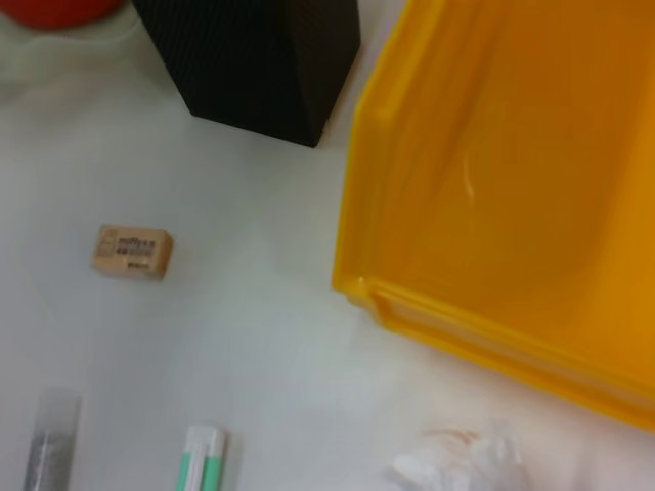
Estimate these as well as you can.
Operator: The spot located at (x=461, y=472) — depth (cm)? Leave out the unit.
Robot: 23.9
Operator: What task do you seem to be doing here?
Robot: I seem to be tidying small items from the white surface into a container.
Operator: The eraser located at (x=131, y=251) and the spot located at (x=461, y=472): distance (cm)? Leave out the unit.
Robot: 17.0
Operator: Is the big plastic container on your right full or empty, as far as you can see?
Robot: The part of it that I can see is empty.
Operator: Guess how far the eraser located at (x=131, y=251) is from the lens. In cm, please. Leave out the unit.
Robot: 28.3
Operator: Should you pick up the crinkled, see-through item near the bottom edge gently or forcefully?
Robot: Gently
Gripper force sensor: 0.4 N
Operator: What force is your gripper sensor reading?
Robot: My gripper force sensor reads 0.4 N.
